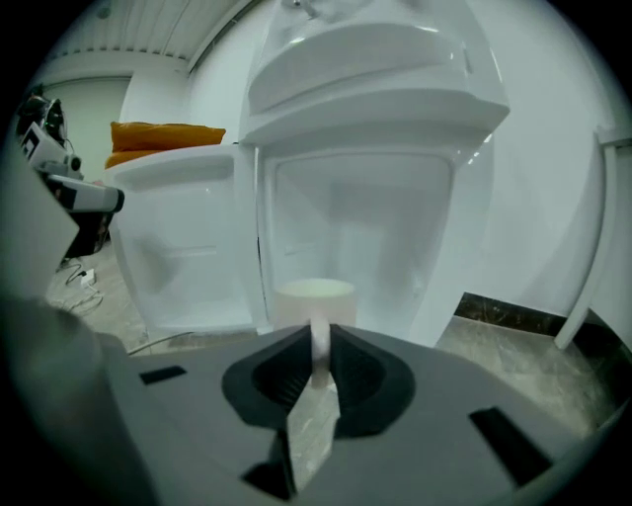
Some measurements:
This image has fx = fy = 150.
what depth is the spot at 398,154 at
0.118 meters
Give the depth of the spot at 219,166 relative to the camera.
0.191 meters
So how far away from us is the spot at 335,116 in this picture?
0.112 meters
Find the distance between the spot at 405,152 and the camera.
0.112 meters
